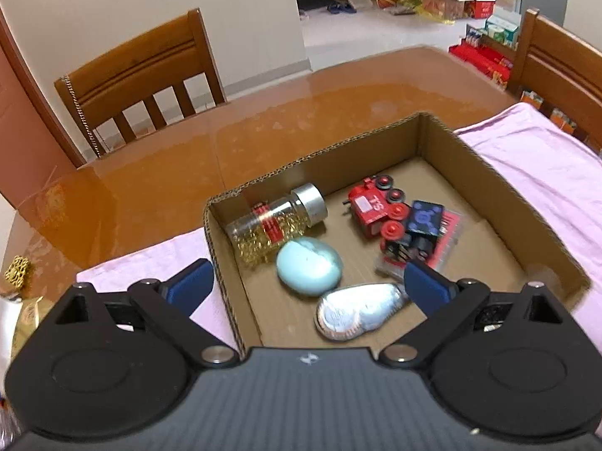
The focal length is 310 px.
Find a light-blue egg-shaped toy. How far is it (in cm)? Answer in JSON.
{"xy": [309, 265], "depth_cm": 25.5}
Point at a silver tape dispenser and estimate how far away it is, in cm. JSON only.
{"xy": [361, 311], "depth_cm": 22.7}
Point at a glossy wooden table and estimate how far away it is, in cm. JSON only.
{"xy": [229, 155], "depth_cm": 42.0}
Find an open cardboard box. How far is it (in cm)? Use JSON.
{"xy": [497, 176], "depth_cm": 23.9}
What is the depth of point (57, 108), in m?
1.50
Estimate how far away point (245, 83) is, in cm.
201.3
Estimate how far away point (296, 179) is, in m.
0.30
